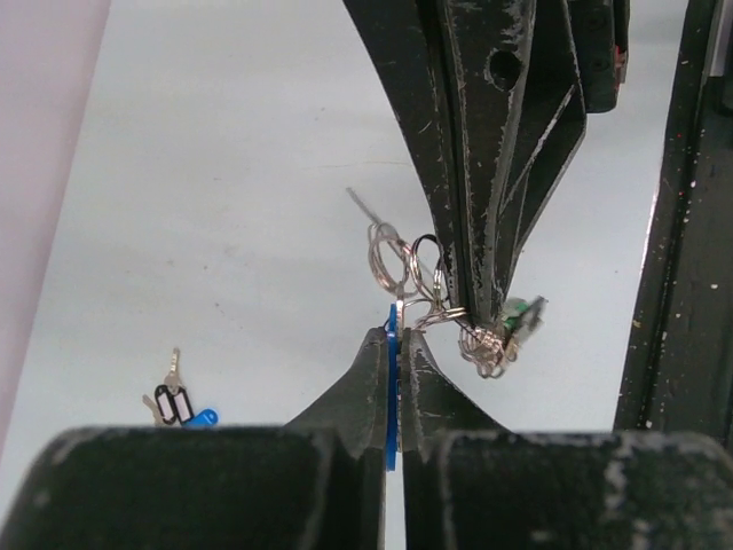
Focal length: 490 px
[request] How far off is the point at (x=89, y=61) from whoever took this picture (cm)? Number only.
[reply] 68.8
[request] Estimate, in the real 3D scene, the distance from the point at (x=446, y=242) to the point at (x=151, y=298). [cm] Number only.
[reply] 54.2
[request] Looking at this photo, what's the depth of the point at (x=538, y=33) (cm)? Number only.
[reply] 12.9
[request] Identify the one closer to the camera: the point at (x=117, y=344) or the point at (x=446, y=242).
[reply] point at (x=446, y=242)
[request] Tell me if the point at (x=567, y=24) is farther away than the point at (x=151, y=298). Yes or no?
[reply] no
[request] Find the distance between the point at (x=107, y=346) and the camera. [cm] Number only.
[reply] 62.6
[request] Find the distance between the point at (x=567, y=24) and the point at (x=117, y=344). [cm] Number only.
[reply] 62.8
